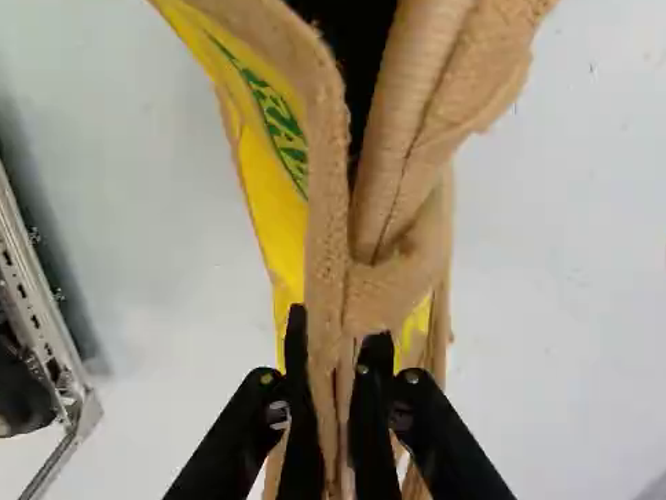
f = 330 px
depth at the spot at pixel column 97, row 452 ... 70.0 centimeters
depth at the spot at pixel column 171, row 108 ... 41.5 centimeters
the spot at pixel column 483, row 218-to-spot at pixel column 629, row 360 depth gap ... 10.1 centimeters
